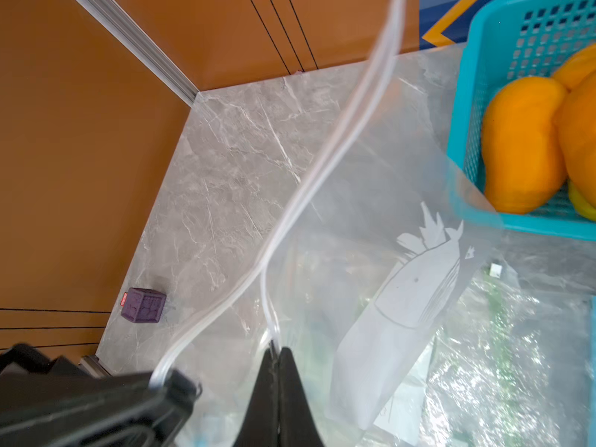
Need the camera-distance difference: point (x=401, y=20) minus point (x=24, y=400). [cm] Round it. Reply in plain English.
Point (x=401, y=20) is farther by 34cm.
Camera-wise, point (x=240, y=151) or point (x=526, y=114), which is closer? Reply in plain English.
It's point (x=526, y=114).
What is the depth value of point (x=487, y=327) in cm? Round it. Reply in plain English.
Point (x=487, y=327) sits about 31cm away.
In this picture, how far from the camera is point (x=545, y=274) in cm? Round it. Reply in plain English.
About 30cm from the camera.
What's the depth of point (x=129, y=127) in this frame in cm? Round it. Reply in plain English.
Estimated at 60cm.
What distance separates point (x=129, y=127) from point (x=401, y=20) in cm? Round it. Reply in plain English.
Just about 63cm.
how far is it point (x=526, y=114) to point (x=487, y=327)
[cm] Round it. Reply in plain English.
approx 23cm
